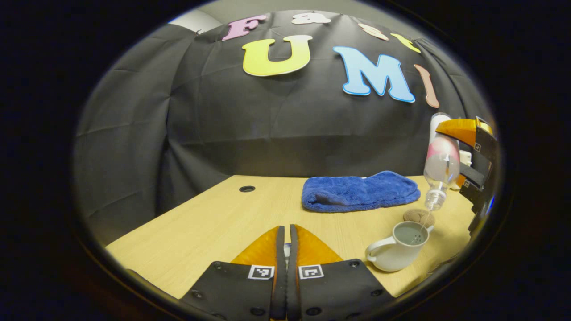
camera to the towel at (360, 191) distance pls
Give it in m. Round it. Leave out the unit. 0.34
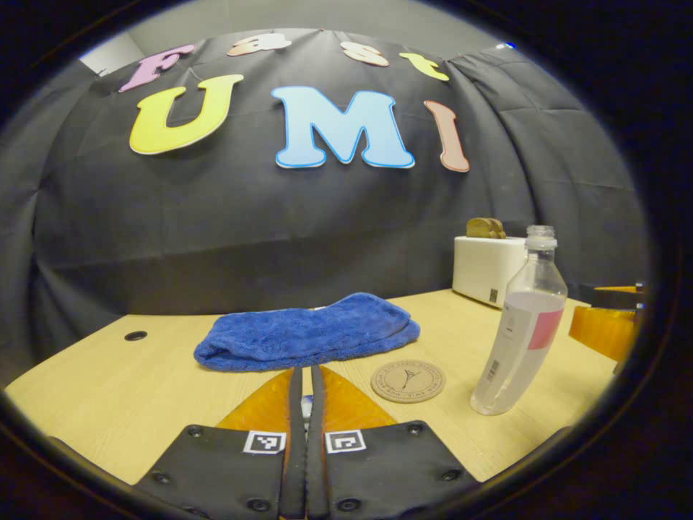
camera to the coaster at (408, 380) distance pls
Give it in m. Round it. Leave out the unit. 0.24
